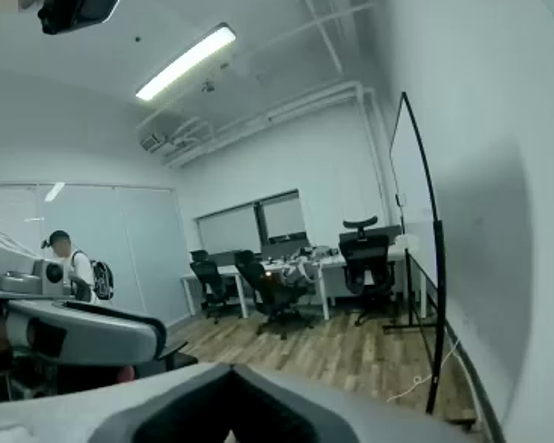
If I'm looking through this camera, how far away is the spot at (153, 106)?
[A] 92 cm
[B] 171 cm
[C] 320 cm
[C] 320 cm
distance from the spot at (153, 106) to the spot at (310, 207)?
[A] 77 cm
[B] 121 cm
[C] 294 cm
[D] 188 cm
[C] 294 cm
Identify whichever of the spot at (130, 107) and the spot at (77, 169) lies farther from the camera.
[A] the spot at (77, 169)
[B] the spot at (130, 107)
[B] the spot at (130, 107)
